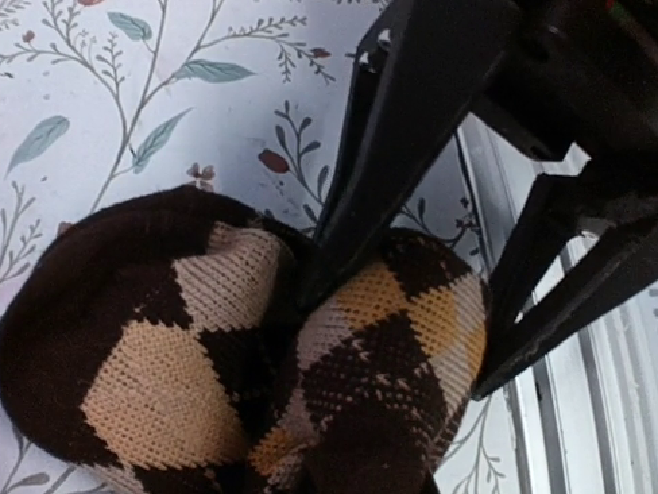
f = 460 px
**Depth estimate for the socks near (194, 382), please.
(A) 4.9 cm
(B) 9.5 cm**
(B) 9.5 cm

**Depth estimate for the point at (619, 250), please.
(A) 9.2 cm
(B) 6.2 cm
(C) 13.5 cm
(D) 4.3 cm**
(A) 9.2 cm

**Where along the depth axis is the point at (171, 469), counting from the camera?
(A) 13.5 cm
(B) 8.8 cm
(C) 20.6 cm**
(B) 8.8 cm

